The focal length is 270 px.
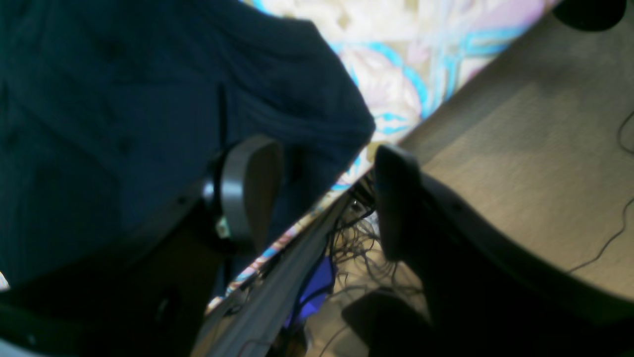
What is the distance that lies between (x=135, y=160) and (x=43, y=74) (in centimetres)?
11.6

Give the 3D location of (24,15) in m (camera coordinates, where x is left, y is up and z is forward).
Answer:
(0.254, 0.141, 0.228)

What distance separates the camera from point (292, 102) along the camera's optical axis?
0.174 meters

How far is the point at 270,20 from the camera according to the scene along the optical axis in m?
0.162

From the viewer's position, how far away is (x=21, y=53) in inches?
9.61

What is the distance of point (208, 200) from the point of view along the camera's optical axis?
82 mm

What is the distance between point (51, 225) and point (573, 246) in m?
1.146

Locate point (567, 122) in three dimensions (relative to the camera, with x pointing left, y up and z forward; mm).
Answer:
(-634, 144, 680)

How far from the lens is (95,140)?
248mm

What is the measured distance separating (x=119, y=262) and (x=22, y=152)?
37.1 centimetres

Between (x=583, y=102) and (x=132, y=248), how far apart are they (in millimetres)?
939

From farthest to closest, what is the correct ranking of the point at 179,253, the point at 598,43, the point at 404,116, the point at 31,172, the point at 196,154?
the point at 598,43
the point at 31,172
the point at 196,154
the point at 404,116
the point at 179,253

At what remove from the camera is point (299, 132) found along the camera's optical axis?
0.177 metres

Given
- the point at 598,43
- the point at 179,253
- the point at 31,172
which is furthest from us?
the point at 598,43

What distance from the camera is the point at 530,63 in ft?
2.199

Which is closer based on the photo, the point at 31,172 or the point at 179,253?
the point at 179,253

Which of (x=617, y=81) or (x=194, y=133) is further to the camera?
(x=617, y=81)

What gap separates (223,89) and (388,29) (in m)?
0.113

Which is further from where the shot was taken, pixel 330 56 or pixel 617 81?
pixel 617 81

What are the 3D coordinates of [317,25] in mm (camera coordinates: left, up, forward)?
(0, 88, 155)

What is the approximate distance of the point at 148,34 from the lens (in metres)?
0.192

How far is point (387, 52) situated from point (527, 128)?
76.9 cm

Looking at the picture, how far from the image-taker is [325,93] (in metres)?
0.166
